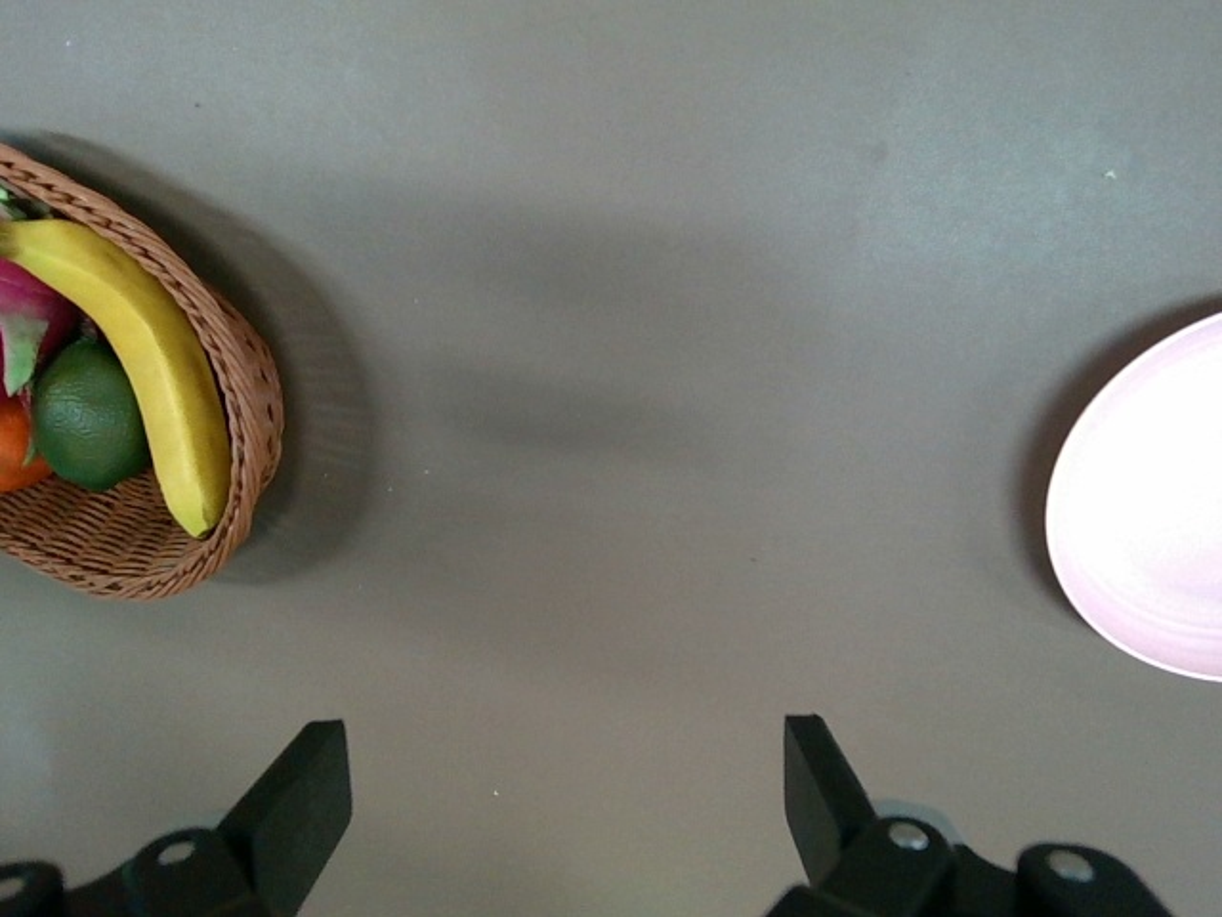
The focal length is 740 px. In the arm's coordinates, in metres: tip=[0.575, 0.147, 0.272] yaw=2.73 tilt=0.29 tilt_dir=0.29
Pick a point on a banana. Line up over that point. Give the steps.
Banana: at (83, 266)
Where the gripper would land: (699, 425)
Gap right in the image ≈ -0.323 m
Gap up in the image ≈ 0.092 m
Image right, in the arm's axes = (cos(yaw), sin(yaw)) = (cos(2.73), sin(2.73)) = (-0.916, 0.400)
Image up, in the arm's axes = (-sin(yaw), cos(yaw)) = (-0.400, -0.916)
Move = gap right * image right + gap up * image up = -0.323 * (-0.916, 0.400) + 0.092 * (-0.400, -0.916) = (0.259, -0.213) m
Target = tip + move = (0.575, 0.147) + (0.259, -0.213) = (0.834, -0.066) m
Length of the move = sqrt(0.259^2 + (-0.213)^2) = 0.335 m
Already lined up (within 0.02 m)? 0.335 >= 0.02, so no
